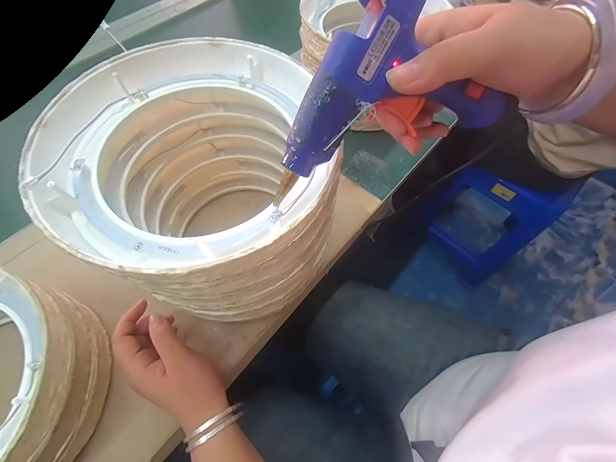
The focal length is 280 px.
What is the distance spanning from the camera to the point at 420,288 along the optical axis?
1.123 meters

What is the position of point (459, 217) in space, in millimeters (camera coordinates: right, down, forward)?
(660, -59, 1238)

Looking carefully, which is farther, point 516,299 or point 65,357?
point 516,299

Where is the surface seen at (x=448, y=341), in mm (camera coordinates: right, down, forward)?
(199, 156, 398)

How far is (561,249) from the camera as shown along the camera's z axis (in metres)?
1.187

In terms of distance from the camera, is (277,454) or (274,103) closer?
(274,103)

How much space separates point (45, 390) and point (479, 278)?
1.246 m

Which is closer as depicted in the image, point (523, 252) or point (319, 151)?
point (319, 151)

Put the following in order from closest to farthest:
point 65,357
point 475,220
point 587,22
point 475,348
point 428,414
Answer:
point 587,22 → point 65,357 → point 428,414 → point 475,348 → point 475,220

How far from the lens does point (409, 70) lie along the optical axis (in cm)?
14.4

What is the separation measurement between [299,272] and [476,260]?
0.980 metres

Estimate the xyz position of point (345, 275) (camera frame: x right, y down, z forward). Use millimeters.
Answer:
(150, 178, 1120)

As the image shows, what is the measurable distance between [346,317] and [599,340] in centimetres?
29.9

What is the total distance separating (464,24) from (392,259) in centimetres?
103.8

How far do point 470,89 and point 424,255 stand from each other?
3.384ft

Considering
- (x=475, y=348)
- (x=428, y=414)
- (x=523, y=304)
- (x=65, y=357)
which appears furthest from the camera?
(x=523, y=304)

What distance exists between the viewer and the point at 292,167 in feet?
0.544

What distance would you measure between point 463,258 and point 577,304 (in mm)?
495

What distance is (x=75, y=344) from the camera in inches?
9.74

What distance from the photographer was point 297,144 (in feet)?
0.523

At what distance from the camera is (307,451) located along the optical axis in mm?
337

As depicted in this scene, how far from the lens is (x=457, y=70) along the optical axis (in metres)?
0.144

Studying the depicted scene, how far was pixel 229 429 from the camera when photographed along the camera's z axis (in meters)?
0.247
